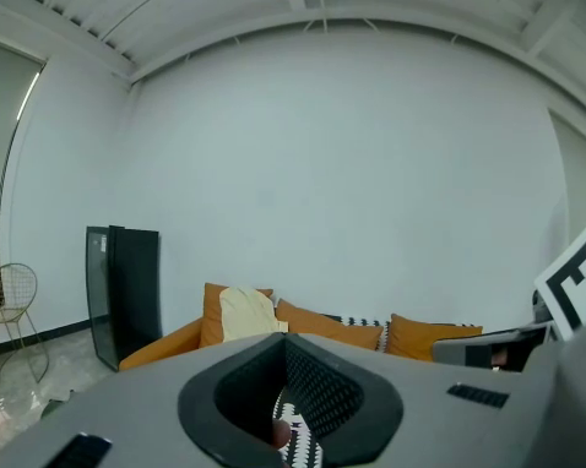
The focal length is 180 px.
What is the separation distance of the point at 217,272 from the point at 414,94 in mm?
1685

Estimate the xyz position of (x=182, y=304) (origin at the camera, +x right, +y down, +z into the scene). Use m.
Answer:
(-0.800, 0.508, 1.150)

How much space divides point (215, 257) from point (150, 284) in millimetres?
592

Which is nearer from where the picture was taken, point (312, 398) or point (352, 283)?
point (312, 398)

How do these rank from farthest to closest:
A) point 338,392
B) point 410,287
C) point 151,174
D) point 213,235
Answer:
point 151,174
point 213,235
point 410,287
point 338,392

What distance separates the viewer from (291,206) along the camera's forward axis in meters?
1.030

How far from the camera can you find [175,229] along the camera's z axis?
1.187 meters

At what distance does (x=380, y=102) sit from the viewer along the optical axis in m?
0.950

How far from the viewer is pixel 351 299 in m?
0.932

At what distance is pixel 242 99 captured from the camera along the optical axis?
1139mm

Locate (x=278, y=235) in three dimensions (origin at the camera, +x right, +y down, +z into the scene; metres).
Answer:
(-0.079, 0.010, 1.034)

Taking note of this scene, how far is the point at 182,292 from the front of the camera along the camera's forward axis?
115.4 centimetres

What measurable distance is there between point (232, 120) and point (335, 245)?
1.080 meters

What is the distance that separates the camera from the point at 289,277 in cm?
100.6

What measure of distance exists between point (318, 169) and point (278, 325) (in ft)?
2.745

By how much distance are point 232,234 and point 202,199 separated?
1.114 feet

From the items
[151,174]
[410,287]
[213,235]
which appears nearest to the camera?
[410,287]

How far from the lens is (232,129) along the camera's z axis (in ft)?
3.735

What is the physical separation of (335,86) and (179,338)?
1697mm

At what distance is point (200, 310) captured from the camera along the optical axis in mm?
1116

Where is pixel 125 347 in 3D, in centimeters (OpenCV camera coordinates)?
(-111.3, 75.3, 83.2)

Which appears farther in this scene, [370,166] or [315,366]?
[370,166]

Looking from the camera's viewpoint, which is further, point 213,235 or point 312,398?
point 213,235
